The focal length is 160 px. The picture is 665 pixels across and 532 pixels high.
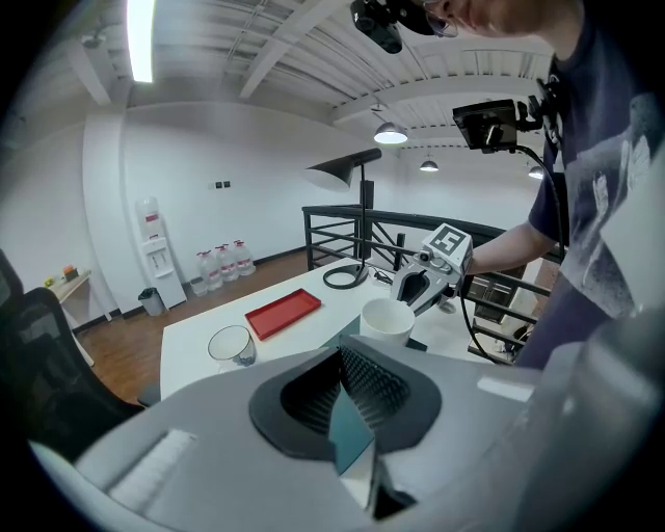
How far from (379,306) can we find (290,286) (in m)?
0.41

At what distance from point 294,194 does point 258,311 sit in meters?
2.65

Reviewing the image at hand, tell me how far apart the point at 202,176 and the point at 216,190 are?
11.46 inches

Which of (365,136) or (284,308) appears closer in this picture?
(284,308)

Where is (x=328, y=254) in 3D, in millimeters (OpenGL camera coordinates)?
(-73, 82, -1487)

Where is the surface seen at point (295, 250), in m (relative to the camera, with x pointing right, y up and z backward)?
(-0.801, 0.230, -3.006)

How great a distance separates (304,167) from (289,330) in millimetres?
2965

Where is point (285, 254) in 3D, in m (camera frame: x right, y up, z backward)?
(-0.962, 0.162, -2.855)

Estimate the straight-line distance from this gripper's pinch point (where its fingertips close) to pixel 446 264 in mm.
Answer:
246

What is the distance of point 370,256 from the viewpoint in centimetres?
244.1

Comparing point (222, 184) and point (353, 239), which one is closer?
point (353, 239)

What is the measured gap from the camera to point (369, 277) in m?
0.62

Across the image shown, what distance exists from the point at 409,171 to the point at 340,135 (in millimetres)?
2853

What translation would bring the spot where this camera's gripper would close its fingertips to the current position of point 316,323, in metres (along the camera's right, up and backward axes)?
(-0.061, -0.108, -0.286)

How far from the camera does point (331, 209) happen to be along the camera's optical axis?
49.89 inches

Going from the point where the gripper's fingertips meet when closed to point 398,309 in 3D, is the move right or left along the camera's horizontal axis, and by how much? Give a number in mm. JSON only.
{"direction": "right", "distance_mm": 88}

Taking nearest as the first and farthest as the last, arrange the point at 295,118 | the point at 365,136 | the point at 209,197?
the point at 209,197, the point at 295,118, the point at 365,136

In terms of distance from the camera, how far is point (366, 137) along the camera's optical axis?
3318 millimetres

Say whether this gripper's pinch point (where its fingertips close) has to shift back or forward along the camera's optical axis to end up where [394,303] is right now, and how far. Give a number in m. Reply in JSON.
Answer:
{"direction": "forward", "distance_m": 0.121}

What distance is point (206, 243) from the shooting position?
6.161 ft

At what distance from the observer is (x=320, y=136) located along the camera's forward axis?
254.8 centimetres

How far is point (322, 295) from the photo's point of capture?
0.51m

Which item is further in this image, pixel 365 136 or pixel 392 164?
pixel 392 164

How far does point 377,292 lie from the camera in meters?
0.52

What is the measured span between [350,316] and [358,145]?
412.2cm

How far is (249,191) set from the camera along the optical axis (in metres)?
2.11

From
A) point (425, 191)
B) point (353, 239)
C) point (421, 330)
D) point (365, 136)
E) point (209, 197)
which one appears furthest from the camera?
point (425, 191)
